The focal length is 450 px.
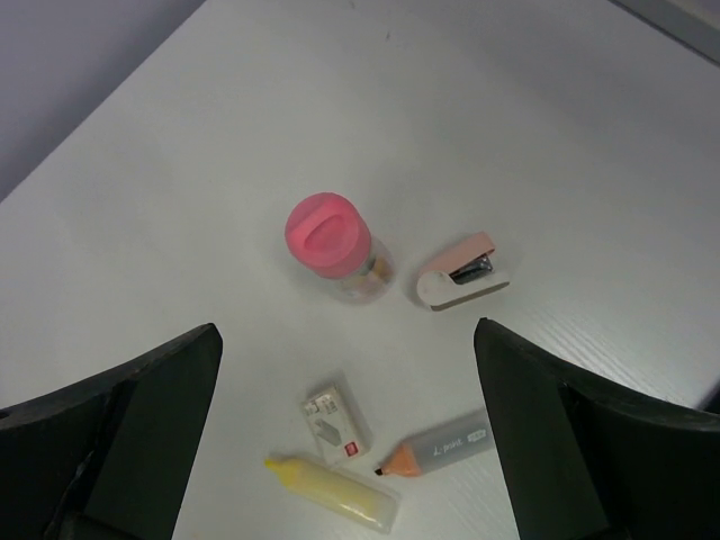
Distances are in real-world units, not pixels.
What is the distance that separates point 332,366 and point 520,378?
9.64 inches

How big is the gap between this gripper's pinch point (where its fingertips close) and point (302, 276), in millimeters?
215

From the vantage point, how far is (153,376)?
102 mm

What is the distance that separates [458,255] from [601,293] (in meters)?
0.103

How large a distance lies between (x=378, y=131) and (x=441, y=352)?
0.187m

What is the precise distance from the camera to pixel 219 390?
1.162ft

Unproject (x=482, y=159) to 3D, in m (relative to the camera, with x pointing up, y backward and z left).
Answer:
(0.089, -0.347, -0.094)

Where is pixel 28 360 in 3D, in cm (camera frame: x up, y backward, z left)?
(-7.9, -39.8, 30.2)

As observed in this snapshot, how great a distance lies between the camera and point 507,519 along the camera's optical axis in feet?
0.965

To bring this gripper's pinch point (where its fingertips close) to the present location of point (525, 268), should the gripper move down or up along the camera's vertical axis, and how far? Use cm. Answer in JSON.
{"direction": "up", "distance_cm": 2.3}

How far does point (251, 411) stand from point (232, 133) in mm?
242

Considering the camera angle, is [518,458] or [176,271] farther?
[176,271]

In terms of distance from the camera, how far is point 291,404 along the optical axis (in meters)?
0.340

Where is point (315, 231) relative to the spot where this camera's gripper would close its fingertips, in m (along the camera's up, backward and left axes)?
(0.040, -0.075, 0.018)

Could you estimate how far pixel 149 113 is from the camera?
1.395 ft

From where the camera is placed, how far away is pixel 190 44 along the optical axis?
431 mm

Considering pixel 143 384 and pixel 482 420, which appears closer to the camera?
pixel 143 384

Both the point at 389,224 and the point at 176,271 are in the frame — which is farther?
the point at 176,271

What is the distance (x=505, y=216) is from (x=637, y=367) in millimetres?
136

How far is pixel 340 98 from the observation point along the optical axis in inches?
15.11

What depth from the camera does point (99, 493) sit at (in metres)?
0.081

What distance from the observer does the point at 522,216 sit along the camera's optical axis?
1.088 feet

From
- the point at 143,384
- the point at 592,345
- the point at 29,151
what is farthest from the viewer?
the point at 29,151

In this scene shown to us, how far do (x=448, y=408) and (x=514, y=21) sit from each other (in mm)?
315

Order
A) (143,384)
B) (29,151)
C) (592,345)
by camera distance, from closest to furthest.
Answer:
(143,384)
(592,345)
(29,151)

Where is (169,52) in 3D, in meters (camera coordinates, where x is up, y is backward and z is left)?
(0.219, -0.435, 0.191)

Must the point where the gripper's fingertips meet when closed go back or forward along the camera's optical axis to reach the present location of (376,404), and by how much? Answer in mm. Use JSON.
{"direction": "forward", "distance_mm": 178}
